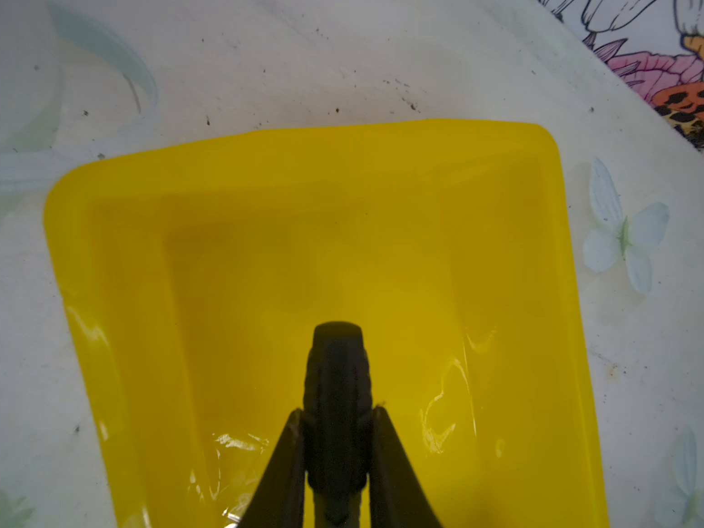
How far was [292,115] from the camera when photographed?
0.168 meters

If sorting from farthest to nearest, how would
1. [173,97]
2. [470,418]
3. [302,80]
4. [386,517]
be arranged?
[470,418]
[302,80]
[173,97]
[386,517]

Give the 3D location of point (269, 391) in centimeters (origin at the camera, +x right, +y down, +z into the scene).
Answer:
(-4.4, 6.3, 16.1)

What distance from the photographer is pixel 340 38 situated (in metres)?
0.178

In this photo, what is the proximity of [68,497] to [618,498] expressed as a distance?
0.371 m

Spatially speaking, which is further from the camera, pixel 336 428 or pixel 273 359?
pixel 273 359

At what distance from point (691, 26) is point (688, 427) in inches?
12.26

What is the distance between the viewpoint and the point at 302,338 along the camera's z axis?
167 millimetres

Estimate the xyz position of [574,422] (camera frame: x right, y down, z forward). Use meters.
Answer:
(0.096, 0.064, 0.138)

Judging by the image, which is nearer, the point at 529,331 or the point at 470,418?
the point at 529,331

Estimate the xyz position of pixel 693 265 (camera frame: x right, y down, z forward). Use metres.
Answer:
(0.315, 0.001, 0.297)

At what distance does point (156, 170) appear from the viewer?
0.081 m

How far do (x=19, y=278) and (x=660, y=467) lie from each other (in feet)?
1.517

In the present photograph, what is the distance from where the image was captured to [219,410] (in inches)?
6.00

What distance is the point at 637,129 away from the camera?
270 millimetres

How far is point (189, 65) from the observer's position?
15.0 cm

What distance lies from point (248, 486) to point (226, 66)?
204 millimetres

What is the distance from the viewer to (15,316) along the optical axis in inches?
4.99

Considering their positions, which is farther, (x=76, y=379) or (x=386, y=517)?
(x=76, y=379)

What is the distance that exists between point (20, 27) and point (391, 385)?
245 millimetres

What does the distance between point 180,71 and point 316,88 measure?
70 mm

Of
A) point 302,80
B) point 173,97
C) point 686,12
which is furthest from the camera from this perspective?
point 686,12

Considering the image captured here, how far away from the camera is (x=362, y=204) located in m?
0.176
